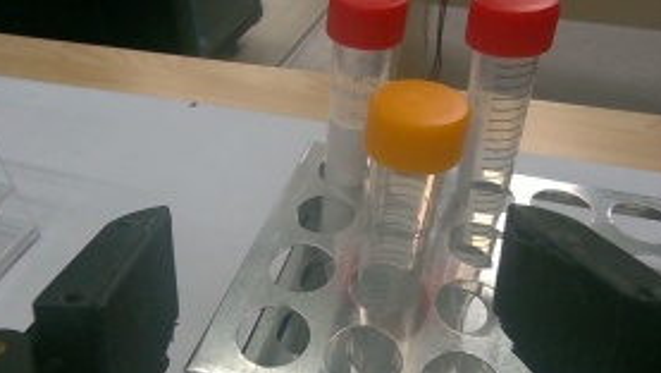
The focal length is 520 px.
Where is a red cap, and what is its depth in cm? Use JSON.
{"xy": [368, 1], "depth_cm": 13.2}
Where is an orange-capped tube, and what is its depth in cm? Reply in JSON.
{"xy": [418, 111], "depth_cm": 10.3}
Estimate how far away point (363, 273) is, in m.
0.134
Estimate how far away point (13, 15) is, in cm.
131.4
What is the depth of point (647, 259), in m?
0.147
